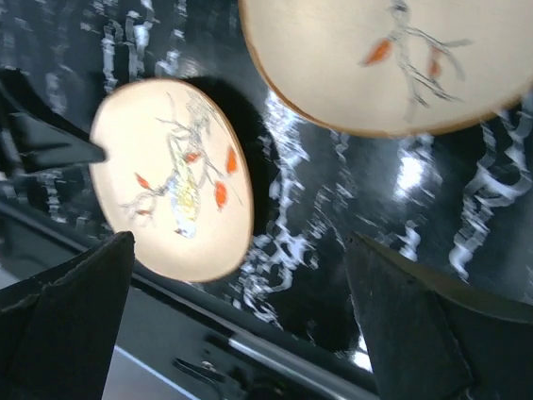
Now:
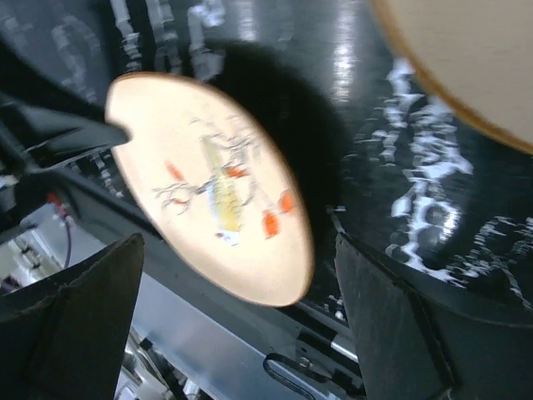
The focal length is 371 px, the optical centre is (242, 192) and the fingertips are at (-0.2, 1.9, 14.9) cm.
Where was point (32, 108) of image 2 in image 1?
[36, 120]
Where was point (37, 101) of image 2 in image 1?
[40, 116]
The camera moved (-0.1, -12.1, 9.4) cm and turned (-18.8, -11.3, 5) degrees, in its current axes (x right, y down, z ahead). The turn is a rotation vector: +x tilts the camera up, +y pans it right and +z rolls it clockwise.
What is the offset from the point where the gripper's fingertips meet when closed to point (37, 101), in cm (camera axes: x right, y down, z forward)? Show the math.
Same point in image 1: (40, 116)
Lens distortion: small
With the camera's turn undone = (40, 116) rotated by (18.8, 11.3, -5) degrees = (98, 5)
Shift in y = 5 - 101 = -96 px
Pixels from centre = 5 - 192 = -187 px
Depth = (focal length · move down - pixels from centre · move ahead) / shift = (371 · (-12.1) - (-187) · 9.4) / (-96) = (-4489.1 - (-1757.8)) / (-96) = -2731.3 / (-96) = 28.5 cm
Right of the camera ≈ -16.0 cm
Down from the camera ≈ -7.1 cm
From the fingertips = (right, down, depth) - fingertips = (-16.0, -7.1, 28.5) - (-0.2, 1.9, 14.9) = (-15.8, -9.0, 13.6) cm
Would the fingertips close on that exact spot? no
